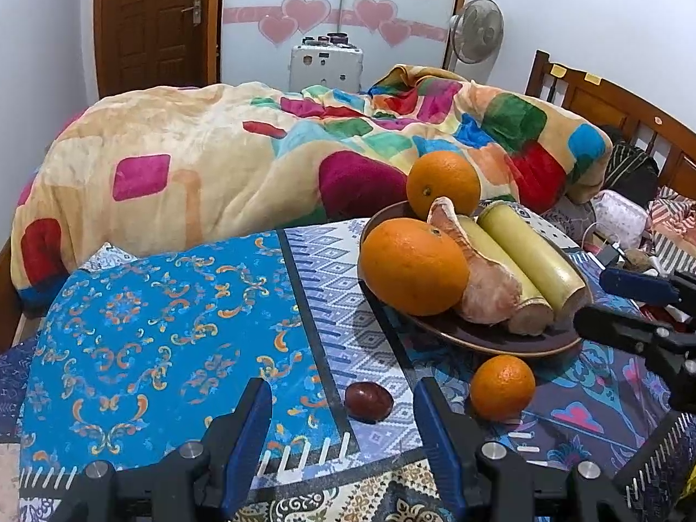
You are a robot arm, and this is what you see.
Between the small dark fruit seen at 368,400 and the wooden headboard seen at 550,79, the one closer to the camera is the small dark fruit.
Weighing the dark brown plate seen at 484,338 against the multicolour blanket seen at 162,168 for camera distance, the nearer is the dark brown plate.
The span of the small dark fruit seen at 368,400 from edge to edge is 26 millimeters.
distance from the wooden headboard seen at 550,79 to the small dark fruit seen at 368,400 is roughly 1786 millimeters
